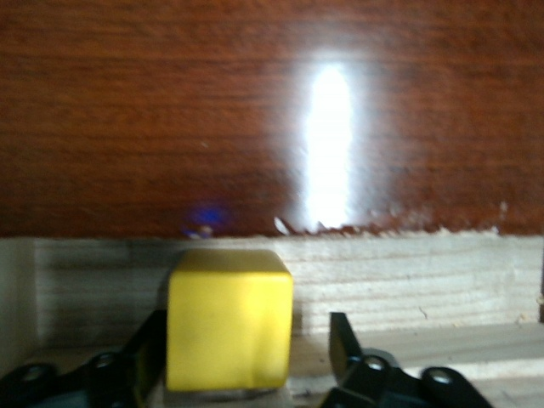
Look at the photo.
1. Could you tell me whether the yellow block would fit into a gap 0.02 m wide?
No.
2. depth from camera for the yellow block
It's about 0.132 m away.
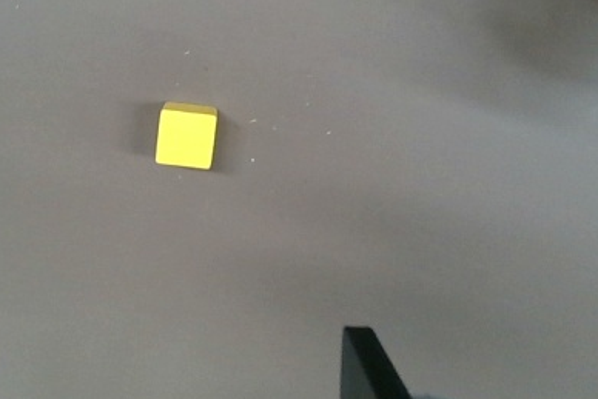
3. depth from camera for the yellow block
It's about 0.525 m away.
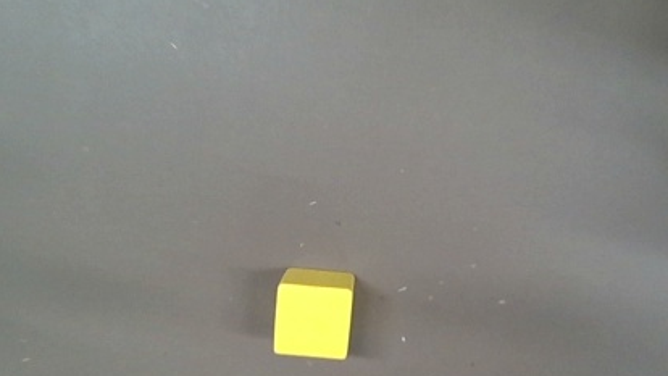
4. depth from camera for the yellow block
It's about 0.410 m away.
